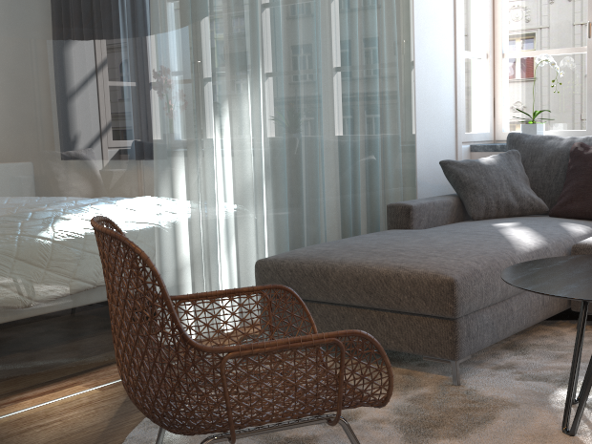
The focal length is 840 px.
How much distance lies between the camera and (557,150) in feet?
14.9

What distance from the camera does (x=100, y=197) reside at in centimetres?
318

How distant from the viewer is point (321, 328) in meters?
3.34

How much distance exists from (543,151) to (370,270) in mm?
1879

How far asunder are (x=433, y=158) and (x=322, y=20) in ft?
4.02

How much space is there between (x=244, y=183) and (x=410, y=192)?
4.37ft

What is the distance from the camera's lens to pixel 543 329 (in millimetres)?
3696

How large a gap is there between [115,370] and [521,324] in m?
1.60

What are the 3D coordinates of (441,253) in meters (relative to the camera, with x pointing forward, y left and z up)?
(3.26, -0.57, -0.12)

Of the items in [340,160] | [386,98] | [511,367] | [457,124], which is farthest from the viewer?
[457,124]

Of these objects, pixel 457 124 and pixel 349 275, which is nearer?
pixel 349 275

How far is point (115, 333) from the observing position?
2171 millimetres

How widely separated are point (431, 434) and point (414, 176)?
248 centimetres

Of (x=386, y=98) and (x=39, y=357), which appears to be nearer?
(x=39, y=357)

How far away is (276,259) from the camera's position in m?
3.49

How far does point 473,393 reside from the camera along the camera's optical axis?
2.86 m

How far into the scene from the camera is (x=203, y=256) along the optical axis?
3579 millimetres

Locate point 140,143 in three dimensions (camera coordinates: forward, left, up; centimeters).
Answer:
(331, 59, 30)

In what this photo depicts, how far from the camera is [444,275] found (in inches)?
117

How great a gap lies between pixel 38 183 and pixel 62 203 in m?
0.12

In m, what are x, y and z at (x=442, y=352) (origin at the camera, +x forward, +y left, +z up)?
(2.98, -0.52, -0.47)

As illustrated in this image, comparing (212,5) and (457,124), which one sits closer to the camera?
(212,5)

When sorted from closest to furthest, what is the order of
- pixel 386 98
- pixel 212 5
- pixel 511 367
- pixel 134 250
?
1. pixel 134 250
2. pixel 511 367
3. pixel 212 5
4. pixel 386 98
